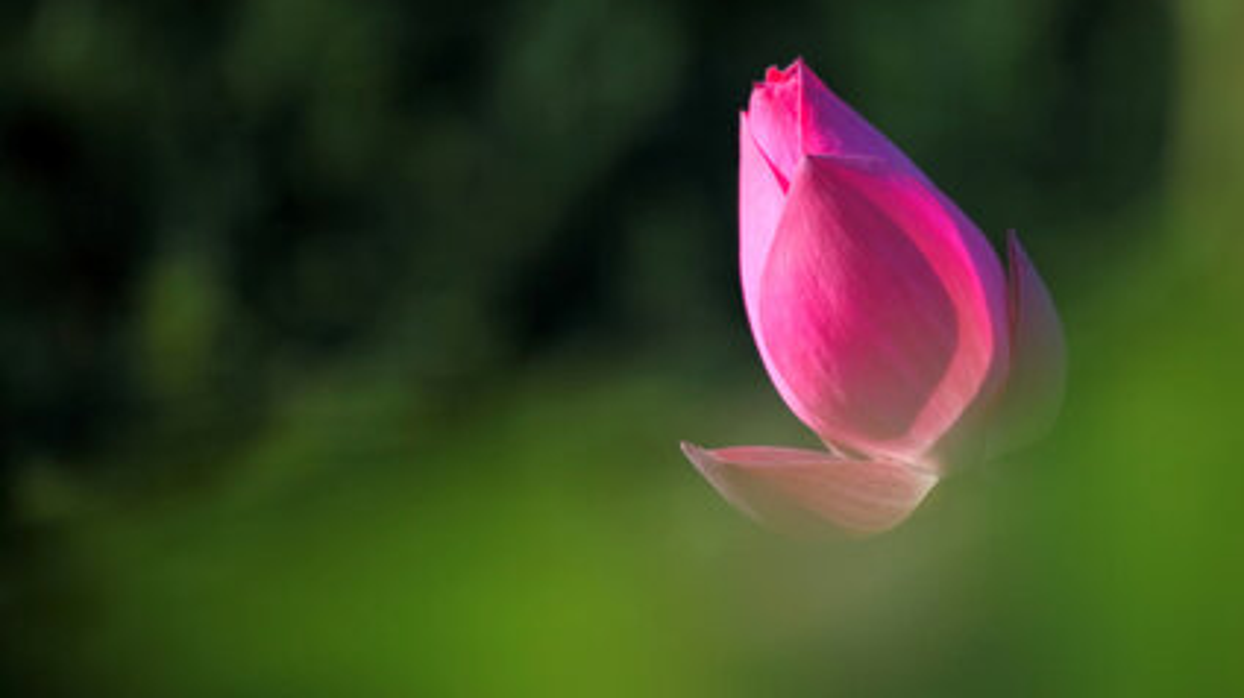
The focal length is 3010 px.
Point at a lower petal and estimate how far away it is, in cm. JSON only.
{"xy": [814, 488], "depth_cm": 67.8}
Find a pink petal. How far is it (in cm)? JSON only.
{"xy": [878, 309], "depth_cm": 70.0}
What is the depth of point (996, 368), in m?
0.704
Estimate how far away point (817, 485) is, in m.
0.681
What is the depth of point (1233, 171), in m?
0.425
